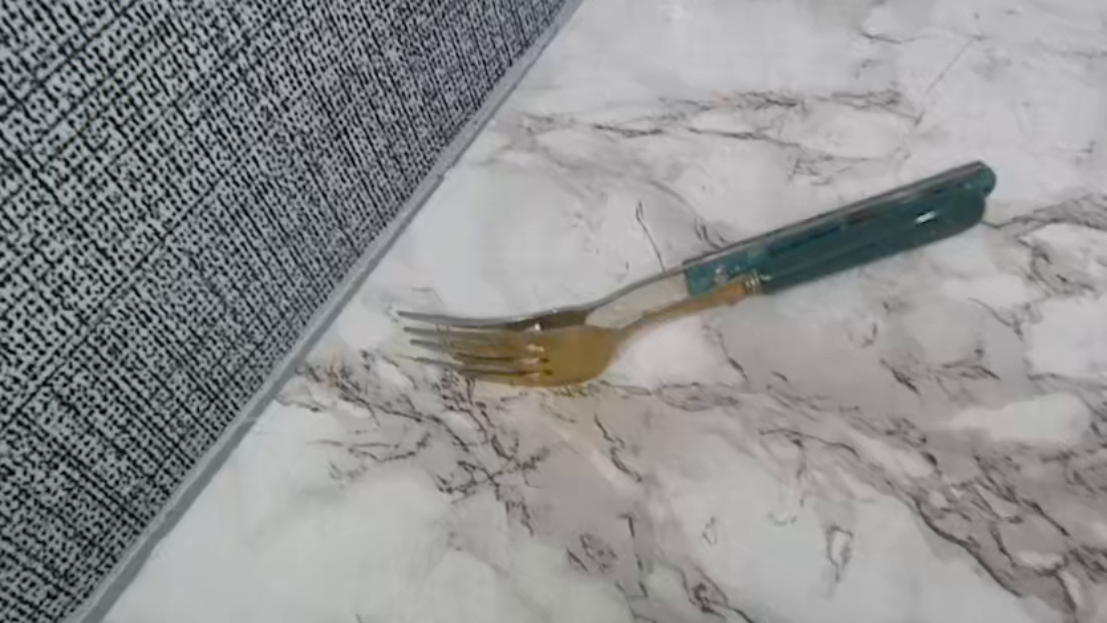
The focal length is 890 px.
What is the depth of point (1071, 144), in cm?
31.6
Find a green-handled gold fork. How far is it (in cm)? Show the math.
Position in the image: (698, 287)
Edges: (437, 362), (984, 220)
Apparent span = √((984 − 437)² + (362 − 220)²) = 565 px
Actual span ≈ 19.3 cm
Depth = focal length × actual span / apparent span = 890 × 19.3 / 565 = 30.4 cm
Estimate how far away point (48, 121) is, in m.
0.308
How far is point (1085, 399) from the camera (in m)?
0.264
